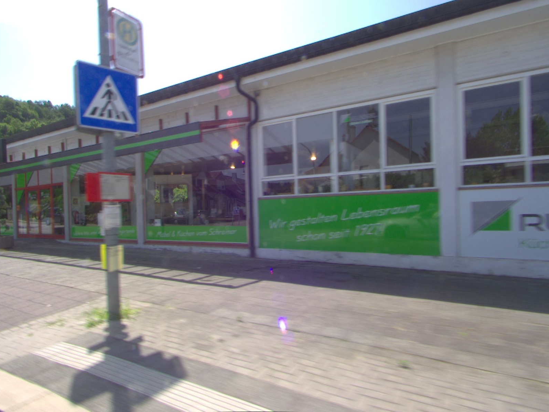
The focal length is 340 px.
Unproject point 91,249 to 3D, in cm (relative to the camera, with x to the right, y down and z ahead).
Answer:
(-618, 141, 1096)

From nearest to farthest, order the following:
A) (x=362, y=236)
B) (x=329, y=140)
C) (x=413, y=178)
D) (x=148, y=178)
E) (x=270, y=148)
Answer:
(x=362, y=236), (x=329, y=140), (x=270, y=148), (x=148, y=178), (x=413, y=178)

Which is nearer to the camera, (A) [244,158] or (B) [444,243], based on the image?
(B) [444,243]

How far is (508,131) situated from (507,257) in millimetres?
8490

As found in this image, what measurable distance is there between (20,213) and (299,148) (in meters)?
14.4

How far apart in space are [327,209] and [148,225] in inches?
250

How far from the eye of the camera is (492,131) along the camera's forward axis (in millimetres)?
13039

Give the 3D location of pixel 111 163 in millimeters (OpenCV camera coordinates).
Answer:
(-5926, -1471, 11901)

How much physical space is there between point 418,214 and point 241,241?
4.42 meters

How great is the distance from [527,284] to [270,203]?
208 inches

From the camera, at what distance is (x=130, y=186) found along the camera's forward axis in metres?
12.9

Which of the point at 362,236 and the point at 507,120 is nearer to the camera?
the point at 362,236

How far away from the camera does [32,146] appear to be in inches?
569

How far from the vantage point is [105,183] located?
56.0ft

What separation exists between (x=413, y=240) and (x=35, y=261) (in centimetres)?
929

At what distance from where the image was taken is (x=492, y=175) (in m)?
13.0

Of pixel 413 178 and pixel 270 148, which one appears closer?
pixel 270 148

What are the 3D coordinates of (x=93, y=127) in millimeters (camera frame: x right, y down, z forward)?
(-2133, -894, 3871)

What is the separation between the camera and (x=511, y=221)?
20.7ft

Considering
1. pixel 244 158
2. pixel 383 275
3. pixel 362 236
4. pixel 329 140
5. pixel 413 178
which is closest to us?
pixel 383 275

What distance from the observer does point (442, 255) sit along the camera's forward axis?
678 centimetres

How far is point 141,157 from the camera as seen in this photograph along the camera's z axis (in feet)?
36.1

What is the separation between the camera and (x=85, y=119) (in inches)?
149
